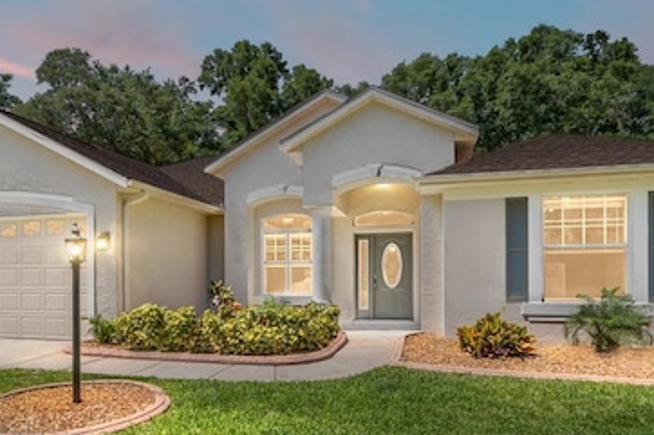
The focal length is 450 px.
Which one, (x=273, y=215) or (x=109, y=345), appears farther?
(x=273, y=215)

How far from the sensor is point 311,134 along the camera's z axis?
36.0ft

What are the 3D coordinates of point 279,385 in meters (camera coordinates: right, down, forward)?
(-0.66, 2.31, 5.84)

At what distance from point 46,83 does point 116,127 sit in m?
7.80

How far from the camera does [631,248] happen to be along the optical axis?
870cm

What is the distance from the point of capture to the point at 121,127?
24.4m

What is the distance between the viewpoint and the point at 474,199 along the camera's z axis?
930 cm

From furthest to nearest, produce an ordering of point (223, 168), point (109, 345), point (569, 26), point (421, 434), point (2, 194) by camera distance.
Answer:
point (569, 26)
point (223, 168)
point (2, 194)
point (109, 345)
point (421, 434)

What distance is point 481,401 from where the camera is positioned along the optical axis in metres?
5.29

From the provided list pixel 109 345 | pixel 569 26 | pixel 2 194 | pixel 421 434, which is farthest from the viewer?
pixel 569 26

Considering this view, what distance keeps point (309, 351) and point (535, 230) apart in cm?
499

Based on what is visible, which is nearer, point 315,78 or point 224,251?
point 224,251

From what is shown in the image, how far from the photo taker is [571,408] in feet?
16.7

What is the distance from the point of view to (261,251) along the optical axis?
12.2 meters

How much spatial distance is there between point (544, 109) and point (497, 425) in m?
19.3

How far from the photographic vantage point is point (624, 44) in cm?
2566

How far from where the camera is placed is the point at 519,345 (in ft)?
25.1

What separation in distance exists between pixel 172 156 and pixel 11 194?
1475cm

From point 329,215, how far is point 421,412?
22.8ft

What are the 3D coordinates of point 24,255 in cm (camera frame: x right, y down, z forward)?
(-700, 91, 992)

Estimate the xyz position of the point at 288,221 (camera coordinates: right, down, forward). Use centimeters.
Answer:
(-110, 17, 1232)

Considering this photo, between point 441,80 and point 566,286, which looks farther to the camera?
point 441,80

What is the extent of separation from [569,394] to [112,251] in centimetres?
876
